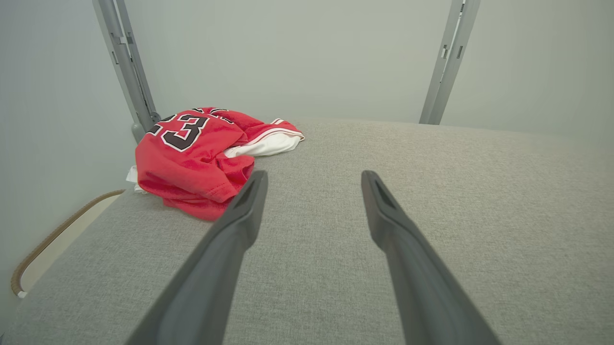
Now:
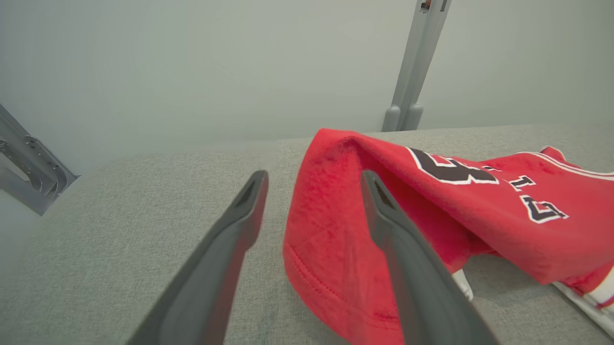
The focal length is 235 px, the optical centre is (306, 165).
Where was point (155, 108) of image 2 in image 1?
[247, 103]
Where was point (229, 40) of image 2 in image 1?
[308, 62]
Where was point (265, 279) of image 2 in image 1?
[335, 151]
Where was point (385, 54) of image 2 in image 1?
[416, 82]
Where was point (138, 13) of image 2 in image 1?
[257, 40]
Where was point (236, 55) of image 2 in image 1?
[311, 73]
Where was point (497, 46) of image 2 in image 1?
[505, 84]
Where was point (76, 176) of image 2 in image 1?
hidden
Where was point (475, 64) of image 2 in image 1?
[488, 97]
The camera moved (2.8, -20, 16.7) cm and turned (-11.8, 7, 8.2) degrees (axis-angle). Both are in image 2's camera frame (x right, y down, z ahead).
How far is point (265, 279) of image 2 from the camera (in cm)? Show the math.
Same point in image 1: (335, 151)
Lens distortion: small
Corrected for the turn = (335, 151) rotated by (11.8, -7, -8.2) degrees = (301, 99)
Shift in y = 99 - 279 = -180 px
Pixels from centre = 99 - 165 = -66 px
Depth = (focal length × move down - pixels from centre × move ahead) / shift = (235 × (-20) - (-66) × 16.7) / (-180) = (-4700 - (-1102.2)) / (-180) = -3597.8 / (-180) = 20.0 cm
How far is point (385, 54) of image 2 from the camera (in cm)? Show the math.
Same point in image 1: (416, 82)
Lens distortion: small
Corrected for the turn = (416, 82) rotated by (11.8, -7, -8.2) degrees = (375, 14)
Shift in y = 14 - 54 = -40 px
Pixels from centre = 14 - 165 = -151 px
Depth = (focal length × move down - pixels from centre × move ahead) / shift = (235 × (-20) - (-151) × 16.7) / (-40) = (-4700 - (-2521.7)) / (-40) = -2178.3 / (-40) = 54.5 cm
